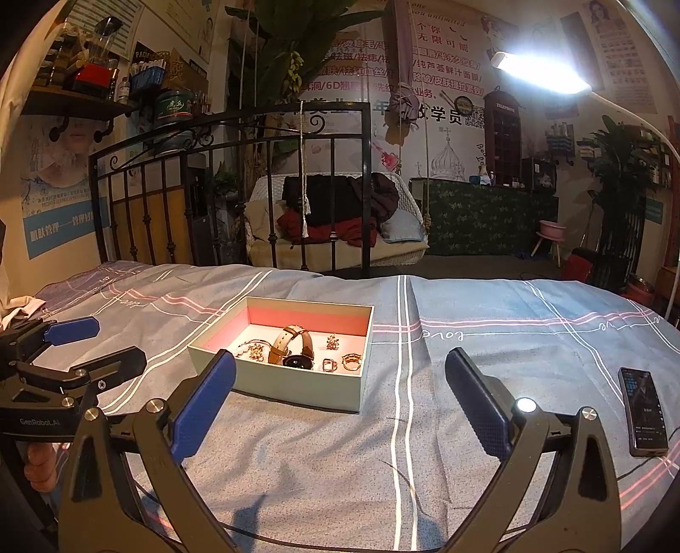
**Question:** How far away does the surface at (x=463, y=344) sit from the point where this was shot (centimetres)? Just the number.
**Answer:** 30.9

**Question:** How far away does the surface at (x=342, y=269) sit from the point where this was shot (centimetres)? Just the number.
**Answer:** 149.8

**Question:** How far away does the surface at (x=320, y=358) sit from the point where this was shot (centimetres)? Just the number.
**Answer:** 31.9

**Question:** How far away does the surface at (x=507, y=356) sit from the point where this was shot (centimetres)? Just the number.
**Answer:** 26.9

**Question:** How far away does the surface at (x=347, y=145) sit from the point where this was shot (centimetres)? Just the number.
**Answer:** 241.3

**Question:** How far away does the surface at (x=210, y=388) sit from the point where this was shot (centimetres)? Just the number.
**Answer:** 8.1

